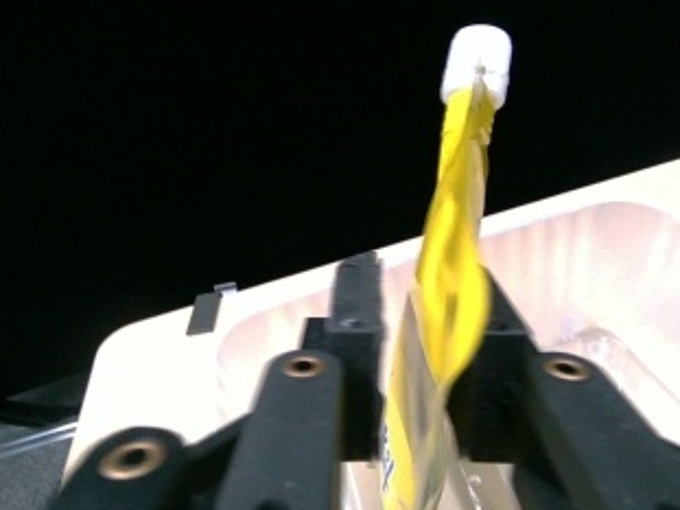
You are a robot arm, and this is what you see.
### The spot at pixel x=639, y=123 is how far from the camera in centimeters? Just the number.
102.7

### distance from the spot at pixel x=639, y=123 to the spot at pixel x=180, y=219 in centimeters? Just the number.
99.7

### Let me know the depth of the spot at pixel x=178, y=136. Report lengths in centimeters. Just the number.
80.2

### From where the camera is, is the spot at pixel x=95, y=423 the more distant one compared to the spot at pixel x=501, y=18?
no

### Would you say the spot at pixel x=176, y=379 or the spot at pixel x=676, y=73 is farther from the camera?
spot at pixel x=676, y=73

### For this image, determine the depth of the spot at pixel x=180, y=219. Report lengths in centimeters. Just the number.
88.2

